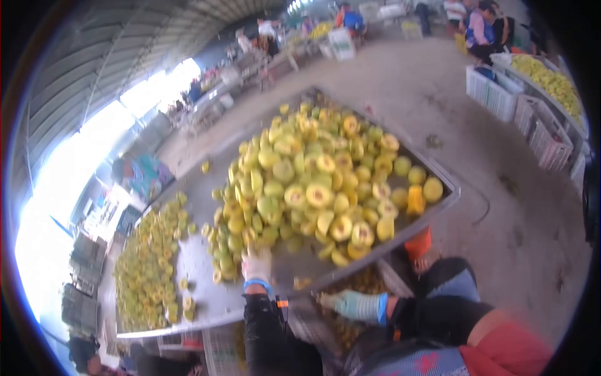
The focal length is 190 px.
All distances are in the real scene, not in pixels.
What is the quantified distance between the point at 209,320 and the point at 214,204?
585 millimetres

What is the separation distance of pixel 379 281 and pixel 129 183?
236.5cm

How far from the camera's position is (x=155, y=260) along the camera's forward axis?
0.830 meters

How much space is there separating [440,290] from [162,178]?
1.922 m

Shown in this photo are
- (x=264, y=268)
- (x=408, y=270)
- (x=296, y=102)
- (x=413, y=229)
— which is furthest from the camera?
(x=296, y=102)

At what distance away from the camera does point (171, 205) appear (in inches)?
44.15

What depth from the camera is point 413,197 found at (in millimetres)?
450

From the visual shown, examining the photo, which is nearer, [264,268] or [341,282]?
[264,268]

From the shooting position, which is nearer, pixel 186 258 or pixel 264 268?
pixel 264 268

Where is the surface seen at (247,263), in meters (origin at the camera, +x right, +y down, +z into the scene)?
(-0.156, 0.175, 0.486)

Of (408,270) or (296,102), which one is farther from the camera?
(296,102)

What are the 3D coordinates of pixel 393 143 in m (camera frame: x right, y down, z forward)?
(0.288, -0.182, 0.562)

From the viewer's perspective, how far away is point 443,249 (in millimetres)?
737

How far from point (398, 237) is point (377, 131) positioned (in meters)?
0.383

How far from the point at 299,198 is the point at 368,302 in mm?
317

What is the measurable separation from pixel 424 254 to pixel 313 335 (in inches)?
24.28

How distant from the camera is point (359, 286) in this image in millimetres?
788

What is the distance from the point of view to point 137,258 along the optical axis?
80.2 cm

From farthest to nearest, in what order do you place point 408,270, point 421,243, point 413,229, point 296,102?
point 296,102 > point 408,270 > point 421,243 > point 413,229

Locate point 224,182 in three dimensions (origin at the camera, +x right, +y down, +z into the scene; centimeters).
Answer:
(-44.8, -9.2, 99.7)

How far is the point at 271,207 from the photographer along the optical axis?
539 millimetres

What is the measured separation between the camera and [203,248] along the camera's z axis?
2.553 ft

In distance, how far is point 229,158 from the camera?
3.720 ft
